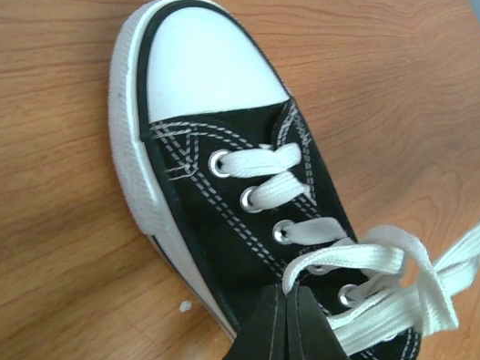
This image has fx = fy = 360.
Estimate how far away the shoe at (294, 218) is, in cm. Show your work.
True size: about 14.0 cm
Endpoints: (109, 91), (454, 328)
Size in pixels = sqrt((454 - 109)^2 + (328 - 91)^2) = 419 px
Distance from the camera = focal length * true size / size in pixels = 360 * 14.0 / 419 = 12.0 cm
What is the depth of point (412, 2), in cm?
37.7
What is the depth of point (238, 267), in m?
0.12
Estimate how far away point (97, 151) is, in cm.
13.6
